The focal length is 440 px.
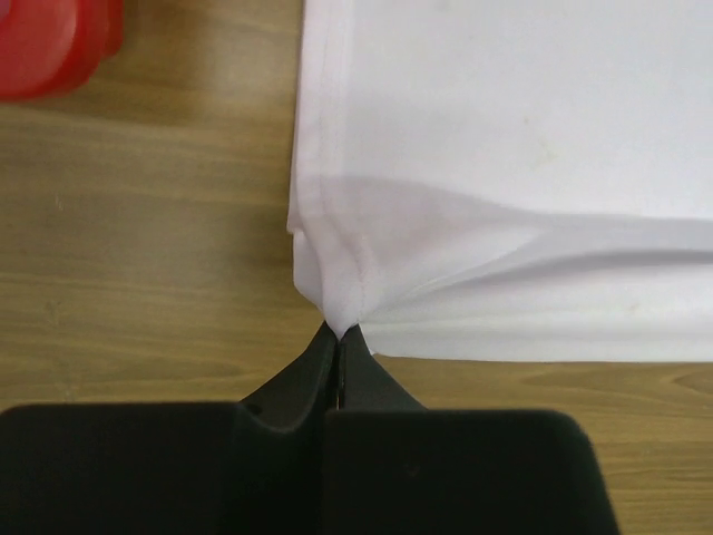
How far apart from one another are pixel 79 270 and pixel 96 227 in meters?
0.021

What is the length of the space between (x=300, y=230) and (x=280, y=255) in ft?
0.049

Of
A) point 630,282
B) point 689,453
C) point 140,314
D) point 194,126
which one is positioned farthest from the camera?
point 689,453

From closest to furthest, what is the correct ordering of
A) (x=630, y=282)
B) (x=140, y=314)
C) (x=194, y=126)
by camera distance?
(x=194, y=126)
(x=140, y=314)
(x=630, y=282)

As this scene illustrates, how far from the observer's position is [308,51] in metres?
0.167

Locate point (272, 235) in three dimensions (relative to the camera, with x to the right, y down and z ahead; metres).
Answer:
(-0.038, -0.016, 0.190)

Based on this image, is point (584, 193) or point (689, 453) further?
point (689, 453)

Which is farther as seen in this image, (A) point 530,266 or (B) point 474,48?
(A) point 530,266

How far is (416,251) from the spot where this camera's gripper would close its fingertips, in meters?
0.063

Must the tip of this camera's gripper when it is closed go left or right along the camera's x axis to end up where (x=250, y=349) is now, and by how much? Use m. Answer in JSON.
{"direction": "left", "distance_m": 0.046}

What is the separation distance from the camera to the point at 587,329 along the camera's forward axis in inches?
8.86

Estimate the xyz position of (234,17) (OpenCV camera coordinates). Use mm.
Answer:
(-47, -95, 161)

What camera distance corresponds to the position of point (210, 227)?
0.185 metres

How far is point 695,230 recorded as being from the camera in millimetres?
217

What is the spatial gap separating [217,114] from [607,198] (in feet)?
0.586

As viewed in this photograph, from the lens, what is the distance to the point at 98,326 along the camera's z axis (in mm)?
193

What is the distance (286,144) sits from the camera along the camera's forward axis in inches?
7.04

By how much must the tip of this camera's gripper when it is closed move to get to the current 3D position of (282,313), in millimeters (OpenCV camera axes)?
(-29, 0, 54)

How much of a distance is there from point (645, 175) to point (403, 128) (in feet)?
0.393

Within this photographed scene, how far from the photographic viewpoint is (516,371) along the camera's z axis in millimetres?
234

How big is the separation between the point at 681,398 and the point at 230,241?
275 millimetres

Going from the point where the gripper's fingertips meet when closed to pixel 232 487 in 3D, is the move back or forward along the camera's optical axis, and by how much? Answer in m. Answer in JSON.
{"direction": "back", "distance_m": 0.114}

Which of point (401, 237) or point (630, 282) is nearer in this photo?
point (401, 237)

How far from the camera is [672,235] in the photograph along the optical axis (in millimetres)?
215

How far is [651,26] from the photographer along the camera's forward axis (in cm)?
18.2

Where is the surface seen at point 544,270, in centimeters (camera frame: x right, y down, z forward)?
(8.8, -0.1, 20.8)

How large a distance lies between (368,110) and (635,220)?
0.462ft
